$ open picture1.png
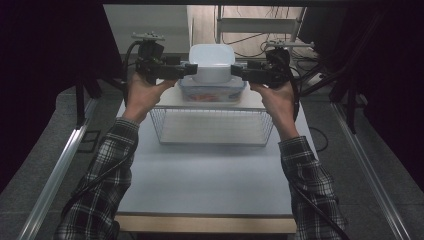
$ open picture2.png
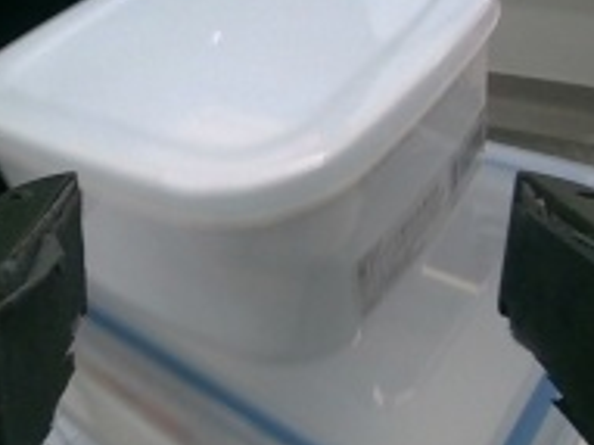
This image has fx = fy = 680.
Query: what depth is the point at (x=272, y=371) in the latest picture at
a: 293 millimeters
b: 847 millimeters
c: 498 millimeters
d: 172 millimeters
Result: d
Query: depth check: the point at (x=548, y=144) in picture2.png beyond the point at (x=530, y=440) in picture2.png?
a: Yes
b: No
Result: a
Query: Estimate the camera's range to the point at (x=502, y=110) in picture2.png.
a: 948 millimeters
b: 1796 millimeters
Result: b
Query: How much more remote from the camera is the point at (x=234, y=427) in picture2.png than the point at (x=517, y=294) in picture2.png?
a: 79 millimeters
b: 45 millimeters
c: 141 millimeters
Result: b
